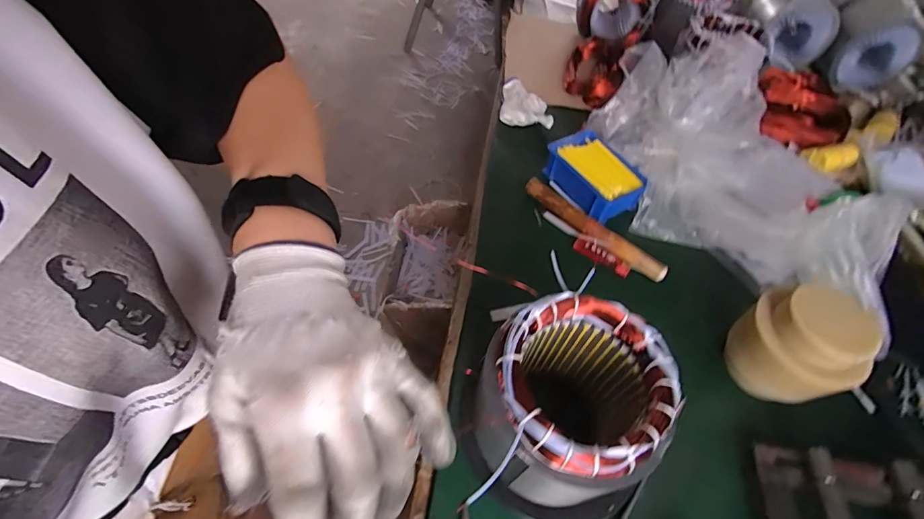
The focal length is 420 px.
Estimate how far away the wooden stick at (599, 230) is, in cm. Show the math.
Opposite edges: (525, 185), (662, 279)
True span ~ 24.6 cm
Apparent span = sqrt((662 - 525)**2 + (279 - 185)**2) = 166 px
Depth = focal length * true span / apparent span = 420 * 24.6 / 166 = 62.2 cm
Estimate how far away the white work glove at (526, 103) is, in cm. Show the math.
Opposite edges: (499, 118), (553, 118)
True span ~ 9.9 cm
Apparent span = 553 - 499 = 54 px
Depth = focal length * true span / apparent span = 420 * 9.9 / 54 = 77.0 cm
